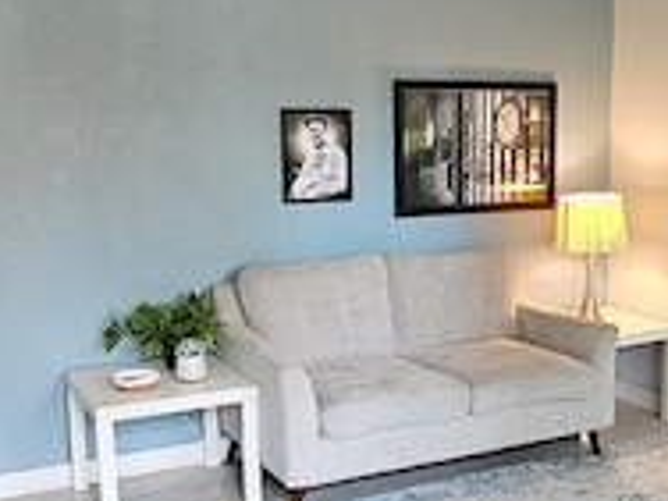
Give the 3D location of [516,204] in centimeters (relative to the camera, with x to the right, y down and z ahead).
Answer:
(86, -21, 479)

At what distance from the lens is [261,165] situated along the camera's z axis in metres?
4.29

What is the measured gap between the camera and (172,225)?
13.7 ft

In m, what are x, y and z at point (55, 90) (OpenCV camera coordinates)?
(-0.96, -0.56, 3.95)

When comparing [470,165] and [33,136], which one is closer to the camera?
[33,136]

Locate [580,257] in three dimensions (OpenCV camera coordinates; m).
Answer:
(1.20, 0.03, 4.92)

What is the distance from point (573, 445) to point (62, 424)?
2024 millimetres

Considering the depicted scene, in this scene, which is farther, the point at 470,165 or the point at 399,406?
the point at 470,165

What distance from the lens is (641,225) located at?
476 cm

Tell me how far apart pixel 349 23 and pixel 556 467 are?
199 centimetres

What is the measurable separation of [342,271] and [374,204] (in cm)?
38

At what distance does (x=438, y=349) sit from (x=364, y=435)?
0.74m

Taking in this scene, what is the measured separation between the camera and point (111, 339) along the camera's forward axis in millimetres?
4133

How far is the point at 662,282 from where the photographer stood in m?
4.63

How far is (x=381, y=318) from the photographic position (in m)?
4.32

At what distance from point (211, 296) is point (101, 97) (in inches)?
33.1

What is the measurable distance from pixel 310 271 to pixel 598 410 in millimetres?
1284

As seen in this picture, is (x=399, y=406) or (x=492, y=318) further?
(x=492, y=318)

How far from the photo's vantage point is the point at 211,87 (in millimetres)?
4169

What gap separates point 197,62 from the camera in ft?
13.6

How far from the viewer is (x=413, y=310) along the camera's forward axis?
4.38 m
